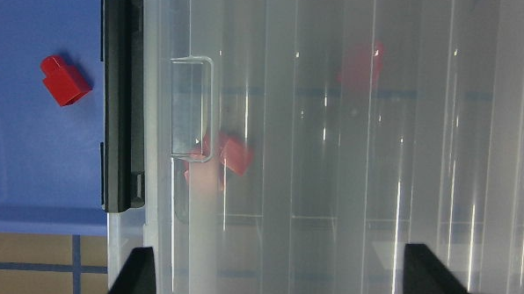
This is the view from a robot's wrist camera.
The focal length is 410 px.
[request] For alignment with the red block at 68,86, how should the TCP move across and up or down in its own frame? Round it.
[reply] left by 8 in and up by 2 in
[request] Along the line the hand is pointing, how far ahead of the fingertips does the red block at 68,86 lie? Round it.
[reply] about 12 in
